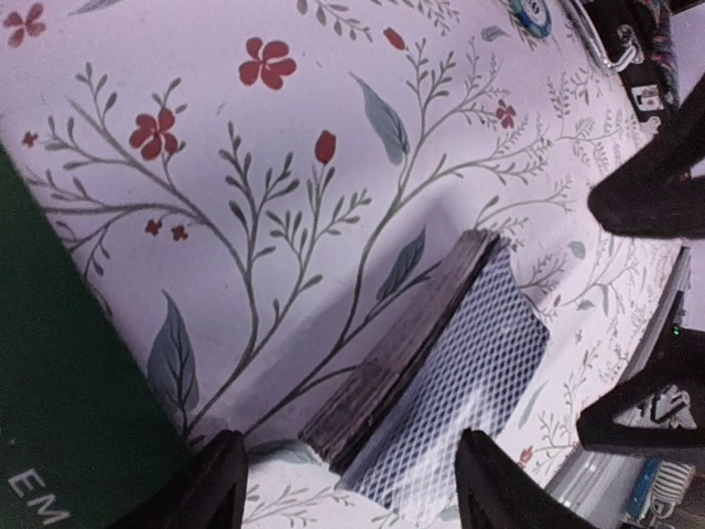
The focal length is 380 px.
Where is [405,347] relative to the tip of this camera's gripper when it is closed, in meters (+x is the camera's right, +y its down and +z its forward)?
(0.015, -0.029, 0.003)

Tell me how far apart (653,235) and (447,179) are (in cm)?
7.7

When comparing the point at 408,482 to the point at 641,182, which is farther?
the point at 408,482

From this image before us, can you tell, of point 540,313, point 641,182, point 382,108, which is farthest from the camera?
point 540,313

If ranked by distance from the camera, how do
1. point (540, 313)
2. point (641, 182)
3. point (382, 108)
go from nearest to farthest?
1. point (641, 182)
2. point (382, 108)
3. point (540, 313)

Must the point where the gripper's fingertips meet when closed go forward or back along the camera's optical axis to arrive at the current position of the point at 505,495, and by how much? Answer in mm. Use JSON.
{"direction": "back", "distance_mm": 33}

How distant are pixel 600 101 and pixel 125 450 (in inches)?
12.07

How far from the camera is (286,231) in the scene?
0.324 feet

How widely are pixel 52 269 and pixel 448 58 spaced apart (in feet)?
0.470

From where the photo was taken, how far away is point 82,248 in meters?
0.072

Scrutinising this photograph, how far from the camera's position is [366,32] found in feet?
0.347

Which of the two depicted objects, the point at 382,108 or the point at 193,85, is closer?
the point at 193,85

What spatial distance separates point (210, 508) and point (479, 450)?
0.065 meters

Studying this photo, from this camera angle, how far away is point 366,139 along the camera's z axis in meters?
0.109

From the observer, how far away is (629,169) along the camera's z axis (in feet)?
0.219

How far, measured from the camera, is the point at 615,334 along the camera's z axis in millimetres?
238

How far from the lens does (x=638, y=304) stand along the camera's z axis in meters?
0.271

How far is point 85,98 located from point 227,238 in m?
0.051

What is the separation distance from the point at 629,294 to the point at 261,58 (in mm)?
314

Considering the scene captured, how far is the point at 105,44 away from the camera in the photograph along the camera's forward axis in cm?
6.8

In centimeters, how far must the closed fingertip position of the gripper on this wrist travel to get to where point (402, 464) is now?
1.7

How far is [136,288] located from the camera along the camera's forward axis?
0.079 metres

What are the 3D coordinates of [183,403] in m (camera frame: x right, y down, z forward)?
(-0.043, 0.038, 0.087)

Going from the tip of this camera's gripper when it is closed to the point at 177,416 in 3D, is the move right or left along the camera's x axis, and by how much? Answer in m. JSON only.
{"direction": "left", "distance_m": 0.045}

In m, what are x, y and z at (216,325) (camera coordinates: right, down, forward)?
(-0.034, 0.017, 0.091)

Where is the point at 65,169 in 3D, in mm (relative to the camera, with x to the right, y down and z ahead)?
(-66, -21, 68)

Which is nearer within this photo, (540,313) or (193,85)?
(193,85)
